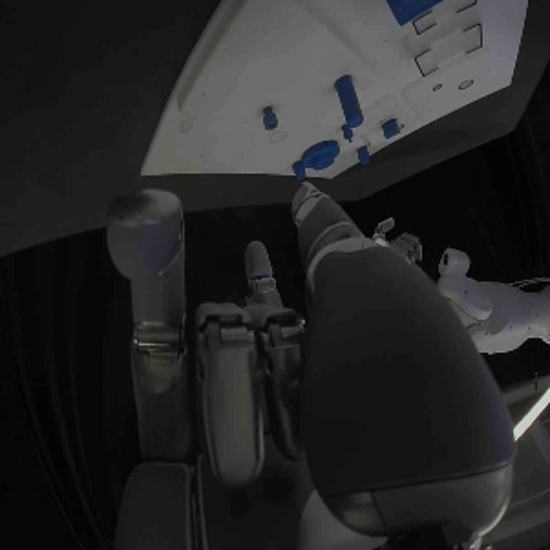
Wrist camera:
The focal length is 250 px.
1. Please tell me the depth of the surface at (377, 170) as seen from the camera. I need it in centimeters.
Around 55.6 cm.
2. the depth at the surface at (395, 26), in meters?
It's 0.149 m away.
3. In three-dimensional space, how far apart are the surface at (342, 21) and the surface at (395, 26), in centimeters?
Best guess: 5.1 cm.
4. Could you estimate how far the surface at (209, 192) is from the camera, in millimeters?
About 397 mm from the camera.
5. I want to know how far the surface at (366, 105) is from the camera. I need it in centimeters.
Somewhere near 26.1 cm.
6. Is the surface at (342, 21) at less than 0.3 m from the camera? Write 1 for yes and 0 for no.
1
